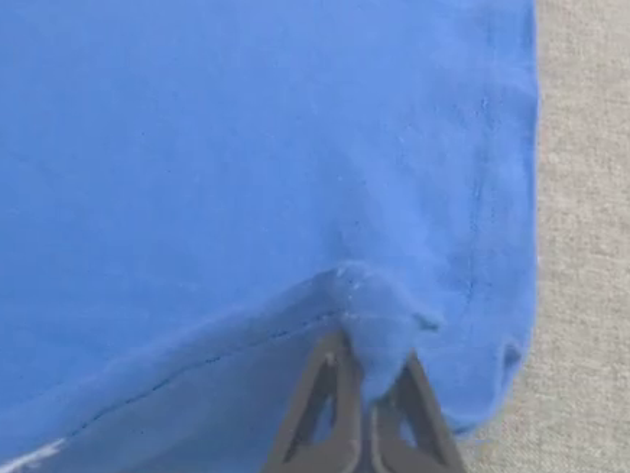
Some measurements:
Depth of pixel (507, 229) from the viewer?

19 cm.

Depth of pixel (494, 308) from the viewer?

17 cm.

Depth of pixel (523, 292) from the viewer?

18 cm.

